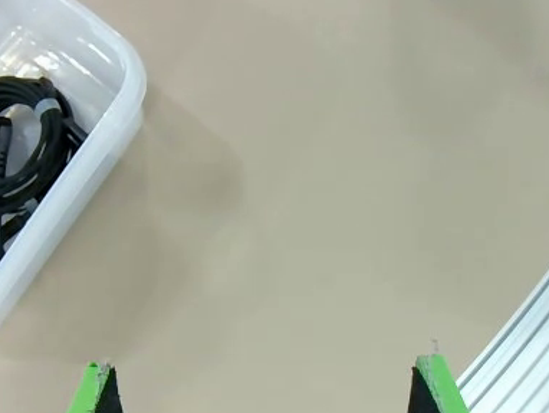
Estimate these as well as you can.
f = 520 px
- please estimate depth for the spot at pixel (390, 156)
Tell me briefly.
- That's 45.6 centimeters.
- Find out if the spot at pixel (272, 87) is farther than 36 centimeters from the camera
Return a boolean.
- true
- Please estimate how far the spot at pixel (535, 81) lies from the spot at pixel (3, 58). Tell me briefly.
- Estimated: 52.0 centimeters.
- What distance separates the spot at pixel (535, 81) from the camera? Tell me briefly.
- 47.0 centimeters from the camera.
- So how far away from us is the spot at pixel (255, 351) in this picture? Tell me briefly.
- Its depth is about 43.4 centimeters.
- Please report the distance between the lens and the spot at pixel (69, 287). Tell me briefly.
- About 43.4 centimeters.
- How far away does the spot at pixel (98, 213) sit from the point where this was shot? Tell me briefly.
- The spot at pixel (98, 213) sits about 44.2 centimeters away.
